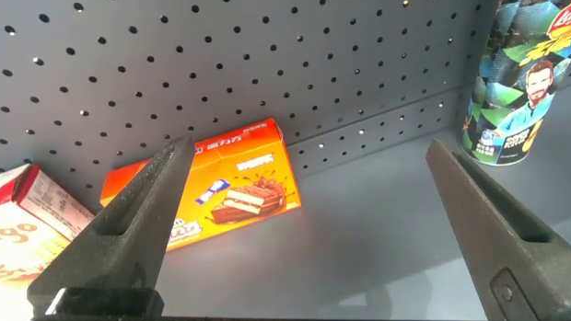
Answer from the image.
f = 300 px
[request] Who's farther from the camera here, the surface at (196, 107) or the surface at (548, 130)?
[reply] the surface at (548, 130)
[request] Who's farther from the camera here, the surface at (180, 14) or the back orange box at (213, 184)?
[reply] the back orange box at (213, 184)
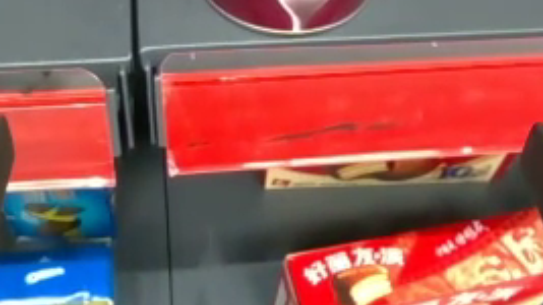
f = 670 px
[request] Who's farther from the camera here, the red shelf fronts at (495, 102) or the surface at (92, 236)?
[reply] the surface at (92, 236)
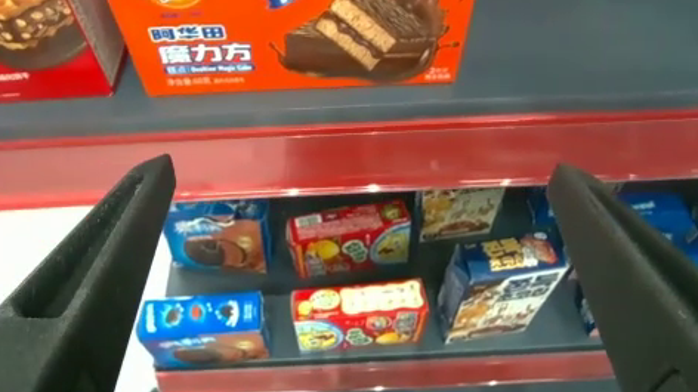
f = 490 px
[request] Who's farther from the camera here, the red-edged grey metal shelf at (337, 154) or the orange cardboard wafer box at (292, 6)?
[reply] the red-edged grey metal shelf
